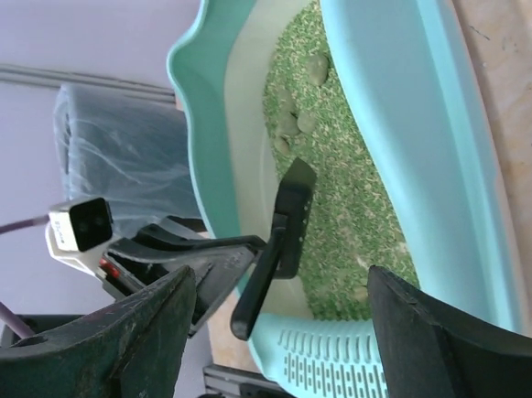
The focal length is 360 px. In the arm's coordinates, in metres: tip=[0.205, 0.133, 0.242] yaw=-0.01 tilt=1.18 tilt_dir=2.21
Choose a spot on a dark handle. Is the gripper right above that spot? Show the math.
Dark handle: at (244, 315)
Going straight down, the gripper lands at: (444, 252)
Offset right in the image: about -0.059 m
Offset up in the image: about -0.036 m
Image right, in the arm's axes = (cos(yaw), sin(yaw)) = (cos(-0.01), sin(-0.01)) = (1.000, -0.010)
Image up, in the arm's axes = (-sin(yaw), cos(yaw)) = (0.010, 1.000)
Move = offset right * image right + offset up * image up = -0.059 * (1.000, -0.010) + (-0.036) * (0.010, 1.000) = (-0.059, -0.035) m
Goal = tip + move = (0.205, 0.133) + (-0.059, -0.035) = (0.146, 0.098) m
Length of the move = sqrt((-0.059)^2 + (-0.035)^2) = 0.069 m
Lined up (within 0.02 m)? 0.069 >= 0.02, so no
